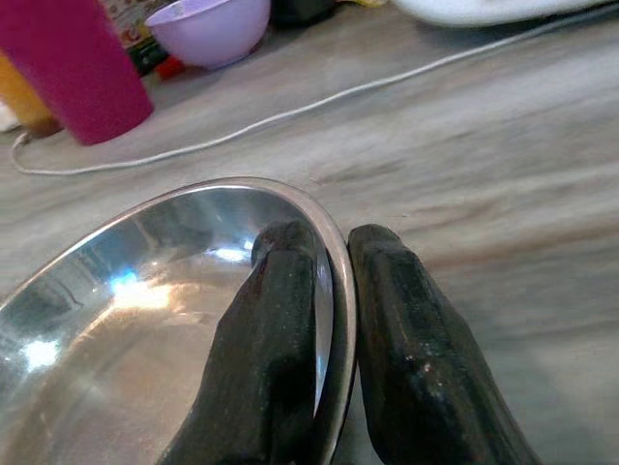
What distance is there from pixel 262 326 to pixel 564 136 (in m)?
0.16

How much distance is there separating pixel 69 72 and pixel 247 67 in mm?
149

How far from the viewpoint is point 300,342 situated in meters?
0.06

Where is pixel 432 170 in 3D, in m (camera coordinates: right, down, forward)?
(0.053, -0.025, 0.171)

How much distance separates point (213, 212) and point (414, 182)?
0.09 m

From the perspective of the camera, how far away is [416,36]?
29.5 cm

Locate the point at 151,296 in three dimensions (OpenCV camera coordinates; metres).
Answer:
(-0.069, 0.030, 0.168)

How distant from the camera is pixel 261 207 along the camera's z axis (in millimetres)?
148

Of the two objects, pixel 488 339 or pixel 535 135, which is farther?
pixel 535 135

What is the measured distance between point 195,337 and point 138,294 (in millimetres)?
43

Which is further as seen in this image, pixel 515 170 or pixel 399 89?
pixel 399 89

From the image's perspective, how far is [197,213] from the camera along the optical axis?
0.17 m

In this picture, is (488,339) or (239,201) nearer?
(488,339)

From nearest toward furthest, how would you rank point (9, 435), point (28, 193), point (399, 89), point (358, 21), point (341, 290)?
point (341, 290) < point (9, 435) < point (399, 89) < point (28, 193) < point (358, 21)

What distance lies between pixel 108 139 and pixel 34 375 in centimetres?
24.2

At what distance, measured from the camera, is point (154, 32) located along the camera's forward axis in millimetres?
361

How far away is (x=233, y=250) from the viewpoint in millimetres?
166

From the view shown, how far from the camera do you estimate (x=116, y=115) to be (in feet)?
1.13

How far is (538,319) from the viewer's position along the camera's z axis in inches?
4.24

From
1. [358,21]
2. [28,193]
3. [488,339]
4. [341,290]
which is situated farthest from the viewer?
[358,21]

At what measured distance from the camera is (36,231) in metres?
0.25

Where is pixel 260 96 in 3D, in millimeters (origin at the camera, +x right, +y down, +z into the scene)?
(-40, -103, 307)

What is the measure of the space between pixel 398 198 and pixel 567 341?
0.08m
